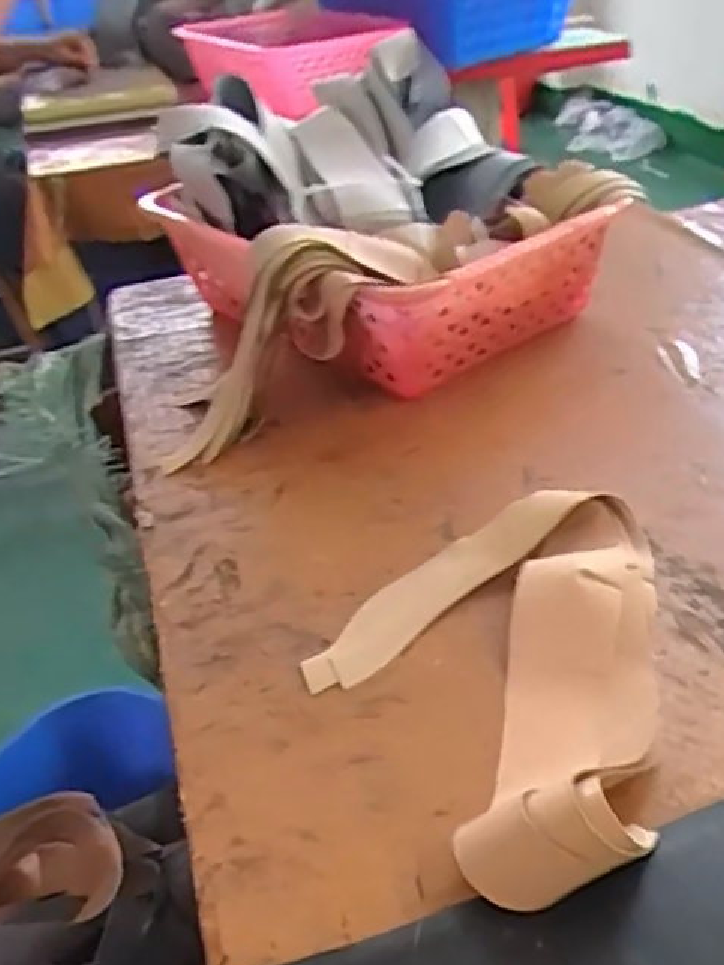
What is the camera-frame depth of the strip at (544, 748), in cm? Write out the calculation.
Opposite edges: (311, 696), (616, 497)
Actual span parallel to the image plane ~ 20.9 cm
Span in pixels = sqrt((616 - 311)**2 + (696 - 497)**2) = 364 px
Focal length ~ 890 px
Depth = focal length * actual span / span in pixels = 890 * 20.9 / 364 = 51.1 cm
